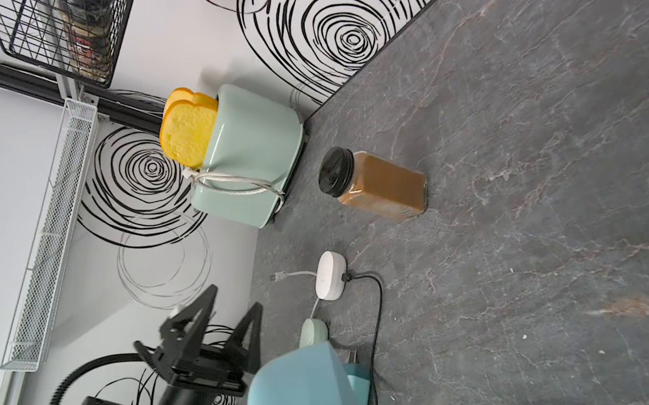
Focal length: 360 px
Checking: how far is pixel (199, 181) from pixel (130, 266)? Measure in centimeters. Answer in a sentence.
Pixel (199, 181) and pixel (130, 266) are 25.1 cm apart.

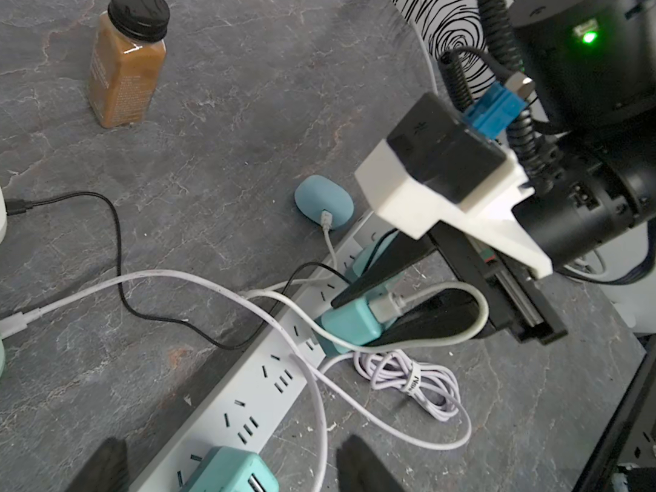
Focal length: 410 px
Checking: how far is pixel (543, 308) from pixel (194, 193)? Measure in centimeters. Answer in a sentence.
Pixel (543, 308) and pixel (194, 193) are 25.9 cm apart.

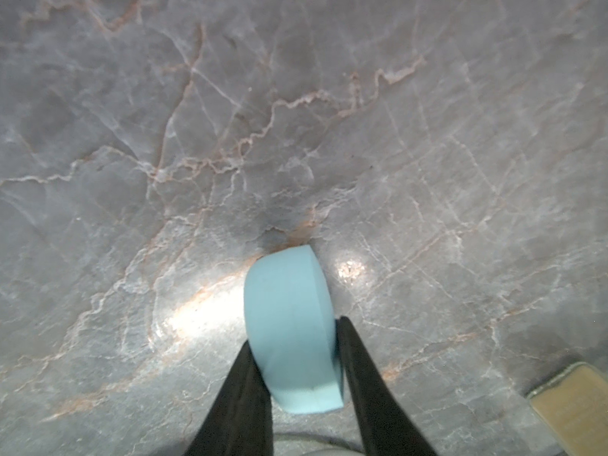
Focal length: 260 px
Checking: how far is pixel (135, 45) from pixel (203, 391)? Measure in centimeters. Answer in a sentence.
Pixel (135, 45) and pixel (203, 391) are 14.2 cm apart.

